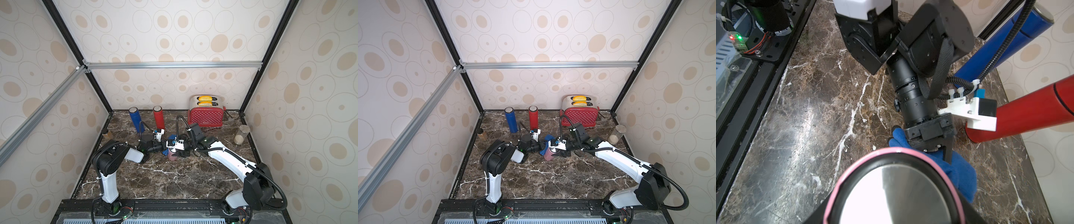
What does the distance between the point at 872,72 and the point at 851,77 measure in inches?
6.04

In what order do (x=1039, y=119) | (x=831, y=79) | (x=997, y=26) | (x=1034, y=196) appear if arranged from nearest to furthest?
(x=1039, y=119)
(x=831, y=79)
(x=1034, y=196)
(x=997, y=26)

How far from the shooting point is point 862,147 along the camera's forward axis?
271 mm

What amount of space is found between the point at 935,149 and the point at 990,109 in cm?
10.0

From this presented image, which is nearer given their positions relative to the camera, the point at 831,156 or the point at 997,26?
the point at 831,156

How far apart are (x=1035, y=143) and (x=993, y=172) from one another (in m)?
0.23

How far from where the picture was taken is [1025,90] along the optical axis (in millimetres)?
461

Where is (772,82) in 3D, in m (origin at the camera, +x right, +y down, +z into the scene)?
(-0.262, -0.056, 0.268)

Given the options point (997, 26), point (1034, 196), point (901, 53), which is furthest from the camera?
point (997, 26)

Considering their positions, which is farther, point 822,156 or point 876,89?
point 876,89

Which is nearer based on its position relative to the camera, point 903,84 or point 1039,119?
point 903,84

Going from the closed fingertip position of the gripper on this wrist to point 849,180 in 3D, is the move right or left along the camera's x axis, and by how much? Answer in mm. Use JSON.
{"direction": "left", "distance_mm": 25}

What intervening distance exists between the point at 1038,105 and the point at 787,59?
0.52 meters

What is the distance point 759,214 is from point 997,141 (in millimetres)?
563

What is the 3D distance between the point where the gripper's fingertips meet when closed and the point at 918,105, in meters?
0.11

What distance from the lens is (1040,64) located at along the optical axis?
432 millimetres

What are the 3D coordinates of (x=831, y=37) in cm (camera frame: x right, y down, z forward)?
(-17.8, -19.5, 35.7)

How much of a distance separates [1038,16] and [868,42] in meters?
0.32

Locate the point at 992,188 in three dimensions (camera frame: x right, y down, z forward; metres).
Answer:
(0.251, 0.185, 0.320)

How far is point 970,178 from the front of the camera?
7.45 inches

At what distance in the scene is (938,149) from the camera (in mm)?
199

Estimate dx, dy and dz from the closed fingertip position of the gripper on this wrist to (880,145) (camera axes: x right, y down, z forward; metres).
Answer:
(-0.032, 0.021, 0.188)

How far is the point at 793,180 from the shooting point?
0.724ft

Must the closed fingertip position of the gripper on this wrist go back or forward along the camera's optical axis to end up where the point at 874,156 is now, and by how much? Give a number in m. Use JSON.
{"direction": "back", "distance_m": 0.024}

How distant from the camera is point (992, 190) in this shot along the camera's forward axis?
1.045 ft

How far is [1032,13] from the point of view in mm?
235

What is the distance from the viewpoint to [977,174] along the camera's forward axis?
0.32 m
